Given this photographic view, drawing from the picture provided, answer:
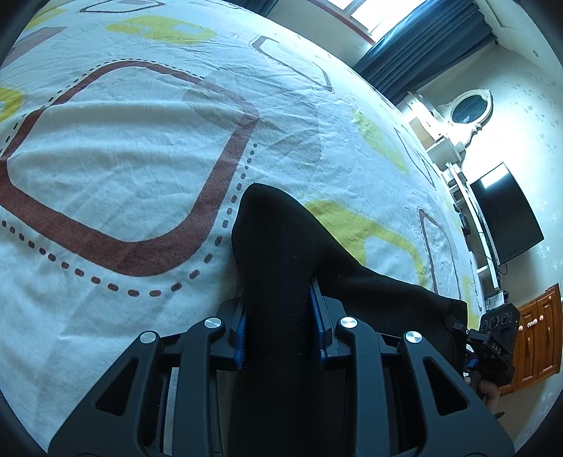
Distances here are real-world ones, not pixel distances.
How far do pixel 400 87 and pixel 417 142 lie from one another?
6.828ft

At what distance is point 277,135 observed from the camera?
8.54 inches

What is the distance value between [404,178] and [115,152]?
504mm

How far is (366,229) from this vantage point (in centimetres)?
22.7

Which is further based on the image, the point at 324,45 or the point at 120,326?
the point at 324,45

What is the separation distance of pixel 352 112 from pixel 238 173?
1.365 ft

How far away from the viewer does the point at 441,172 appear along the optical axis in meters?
1.72

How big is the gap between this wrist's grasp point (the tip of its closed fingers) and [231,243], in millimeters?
39

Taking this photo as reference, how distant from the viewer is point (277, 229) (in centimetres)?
10.9

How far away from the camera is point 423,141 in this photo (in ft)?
6.26

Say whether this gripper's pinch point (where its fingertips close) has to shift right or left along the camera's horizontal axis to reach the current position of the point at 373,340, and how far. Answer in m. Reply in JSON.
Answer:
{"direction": "right", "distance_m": 0.033}

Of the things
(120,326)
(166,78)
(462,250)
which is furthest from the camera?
(462,250)

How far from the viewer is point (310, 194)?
200mm

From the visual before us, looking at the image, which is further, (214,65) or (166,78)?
(214,65)

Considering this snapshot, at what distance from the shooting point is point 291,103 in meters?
0.28

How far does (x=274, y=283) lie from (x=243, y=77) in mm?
293

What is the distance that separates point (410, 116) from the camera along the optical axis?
210.4 centimetres

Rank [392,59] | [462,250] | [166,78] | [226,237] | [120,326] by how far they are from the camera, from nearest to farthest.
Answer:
[120,326] < [226,237] < [166,78] < [462,250] < [392,59]

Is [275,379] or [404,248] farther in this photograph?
[404,248]

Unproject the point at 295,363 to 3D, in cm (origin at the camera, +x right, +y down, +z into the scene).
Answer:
(0.6, 6.1, 8.4)

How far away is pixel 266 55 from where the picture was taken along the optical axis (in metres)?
0.37

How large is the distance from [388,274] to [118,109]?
0.31 metres

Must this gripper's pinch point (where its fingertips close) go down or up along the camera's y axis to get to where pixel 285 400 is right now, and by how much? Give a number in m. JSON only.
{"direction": "down", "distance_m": 0.043}

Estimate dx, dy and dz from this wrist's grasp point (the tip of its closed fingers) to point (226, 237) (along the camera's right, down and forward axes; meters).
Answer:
(-0.033, -0.029, 0.001)

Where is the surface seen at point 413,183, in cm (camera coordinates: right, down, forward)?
(32.5, -10.8, 45.3)

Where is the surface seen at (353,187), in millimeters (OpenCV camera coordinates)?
(89, -49, 254)

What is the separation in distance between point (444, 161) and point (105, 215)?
260.0 centimetres
